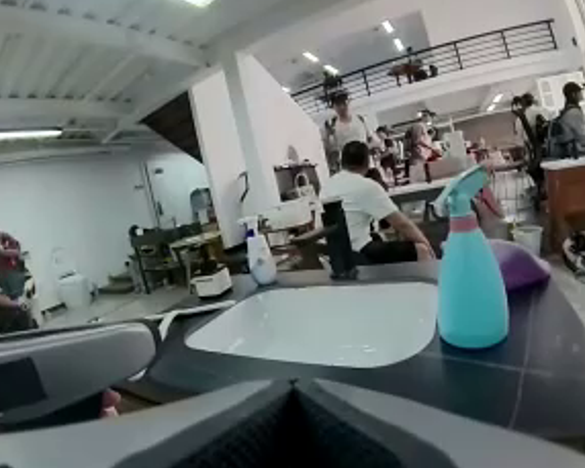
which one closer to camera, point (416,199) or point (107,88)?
point (416,199)
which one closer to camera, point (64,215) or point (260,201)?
point (260,201)
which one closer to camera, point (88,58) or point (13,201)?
point (88,58)
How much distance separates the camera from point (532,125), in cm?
239
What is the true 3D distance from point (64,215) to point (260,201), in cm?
350
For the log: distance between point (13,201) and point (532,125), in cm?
674
